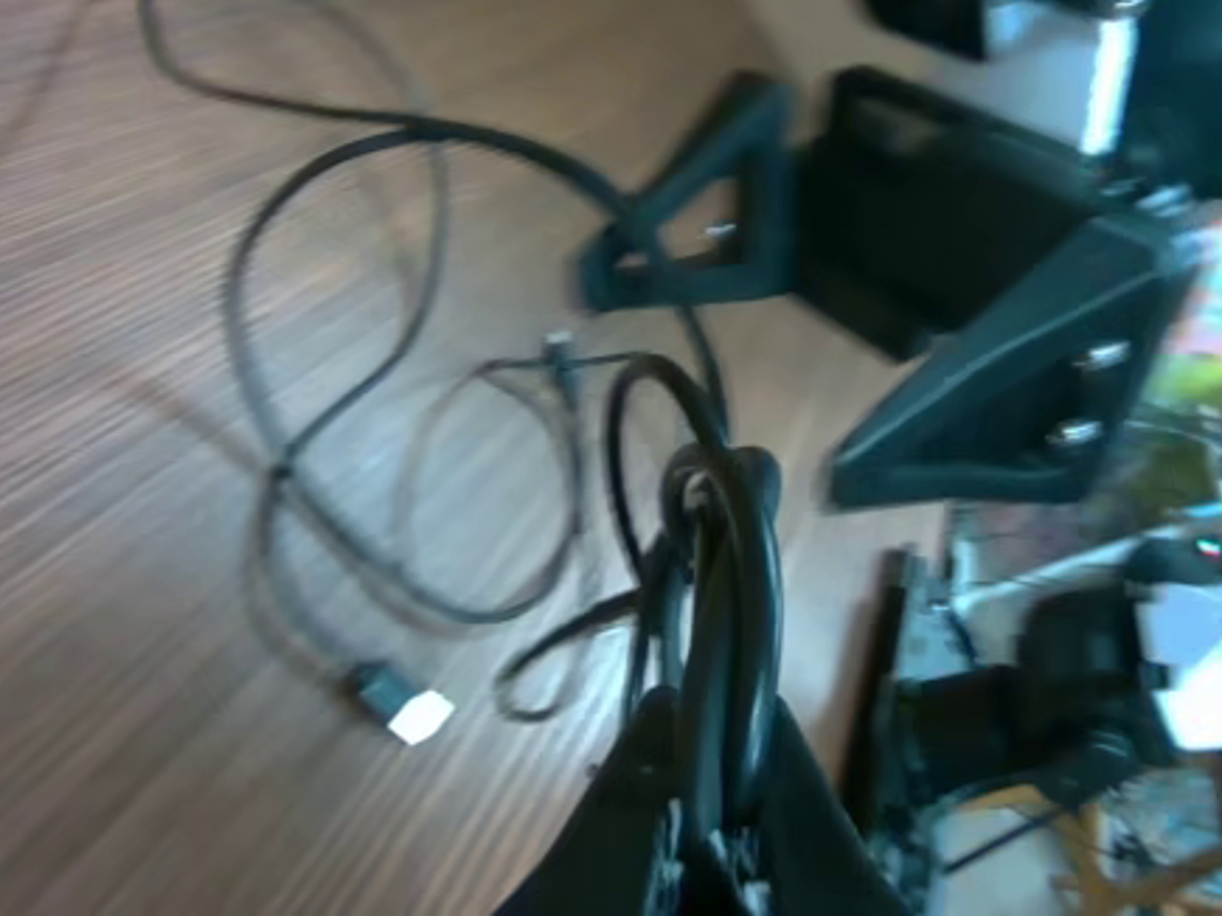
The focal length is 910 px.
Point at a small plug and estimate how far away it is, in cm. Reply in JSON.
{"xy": [403, 706], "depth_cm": 30.7}
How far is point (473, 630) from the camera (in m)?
0.34
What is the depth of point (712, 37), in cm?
73.5
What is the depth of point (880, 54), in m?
0.83
